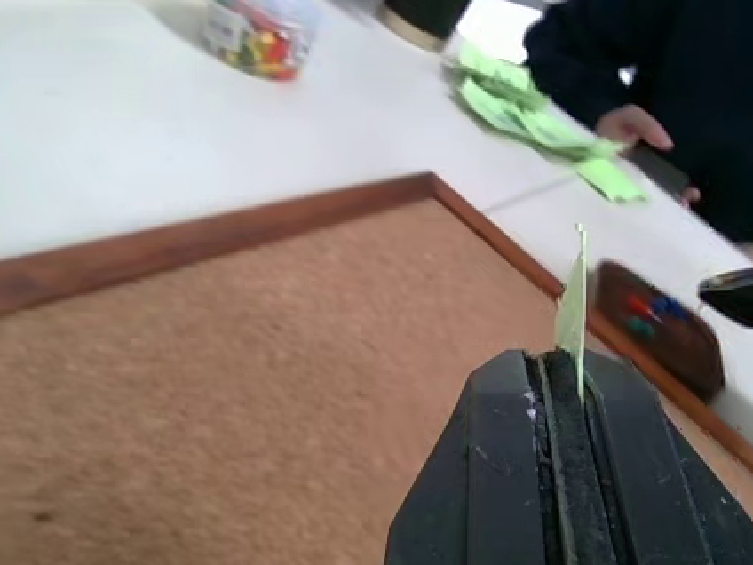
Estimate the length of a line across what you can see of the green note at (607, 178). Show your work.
True size ≈ 5.8 cm
Opposite edges: (585, 160), (635, 200)
Size in the image = √((635 − 585)² + (200 − 160)²) = 64 px
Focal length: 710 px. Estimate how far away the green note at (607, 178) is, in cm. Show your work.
Depth = focal length × true size ÷ size in the image = 710 × 5.8 ÷ 64 = 64.3 cm
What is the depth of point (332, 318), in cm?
25.6
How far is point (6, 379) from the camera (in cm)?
17.2
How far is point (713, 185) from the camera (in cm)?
81.9
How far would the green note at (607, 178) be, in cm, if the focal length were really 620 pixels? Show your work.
Depth = focal length × true size ÷ size in the image = 620 × 5.8 ÷ 64 = 56.2 cm
